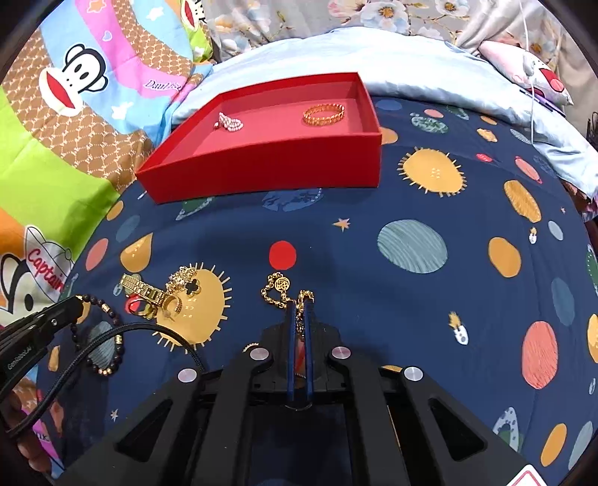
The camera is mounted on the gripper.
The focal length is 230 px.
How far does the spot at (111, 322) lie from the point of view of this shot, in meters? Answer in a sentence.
Measured from the camera, the spot at (111, 322) is 0.150 m away.

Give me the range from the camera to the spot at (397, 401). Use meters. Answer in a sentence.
The estimated depth of the spot at (397, 401) from the camera is 0.062 m.

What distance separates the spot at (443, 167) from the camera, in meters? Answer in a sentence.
Measured from the camera, the spot at (443, 167) is 0.185 m away.

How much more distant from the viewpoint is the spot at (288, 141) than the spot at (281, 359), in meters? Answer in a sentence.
The front-to-back separation from the spot at (281, 359) back to the spot at (288, 141) is 0.075 m.

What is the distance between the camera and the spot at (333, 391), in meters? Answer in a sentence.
By my estimate, the spot at (333, 391) is 0.065 m from the camera.

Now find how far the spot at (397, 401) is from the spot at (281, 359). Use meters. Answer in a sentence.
Going straight from the spot at (281, 359) to the spot at (397, 401) covers 0.045 m.

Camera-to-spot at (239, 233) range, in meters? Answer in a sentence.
The depth of the spot at (239, 233) is 0.175 m.

